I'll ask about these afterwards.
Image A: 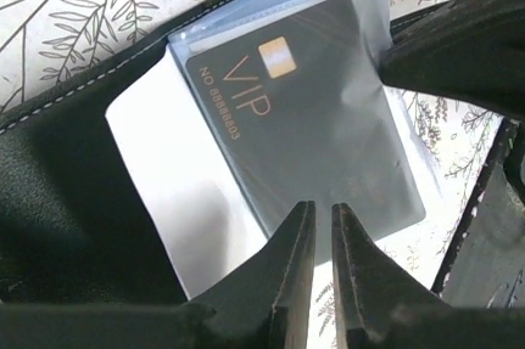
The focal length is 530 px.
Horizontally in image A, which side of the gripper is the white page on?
left
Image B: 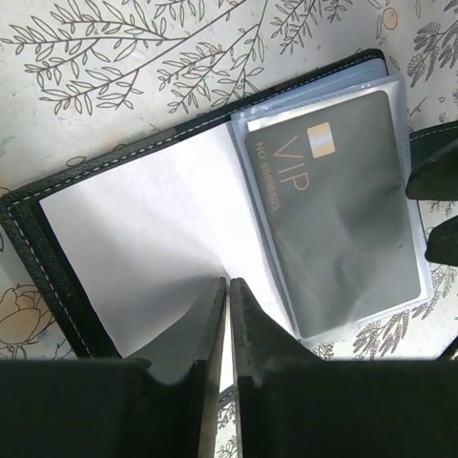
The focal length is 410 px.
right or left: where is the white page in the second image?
left
